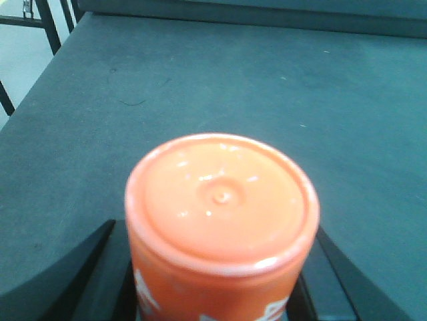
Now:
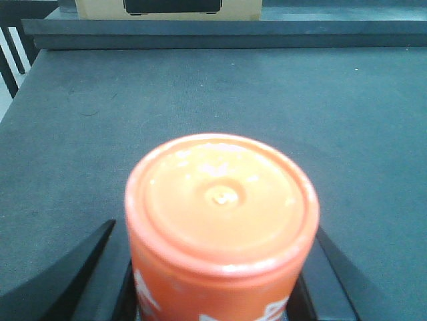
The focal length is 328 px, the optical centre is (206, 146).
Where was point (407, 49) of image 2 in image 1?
out of view
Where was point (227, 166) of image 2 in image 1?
moved
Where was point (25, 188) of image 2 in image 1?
[32, 204]
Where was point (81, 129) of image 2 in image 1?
[119, 124]
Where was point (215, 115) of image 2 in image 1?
[302, 124]
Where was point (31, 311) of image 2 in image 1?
on the gripper
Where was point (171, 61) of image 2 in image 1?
[244, 41]
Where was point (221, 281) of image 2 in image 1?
moved
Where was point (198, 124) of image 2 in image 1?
[277, 134]
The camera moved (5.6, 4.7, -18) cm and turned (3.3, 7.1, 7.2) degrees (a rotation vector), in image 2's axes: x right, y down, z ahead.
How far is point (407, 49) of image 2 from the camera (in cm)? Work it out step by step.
Same point in image 1: out of view, so can't triangulate
Estimated depth ≈ 90.7 cm
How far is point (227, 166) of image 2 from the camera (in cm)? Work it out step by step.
Same point in image 1: it moved, so can't triangulate
Estimated depth ≈ 9.7 cm
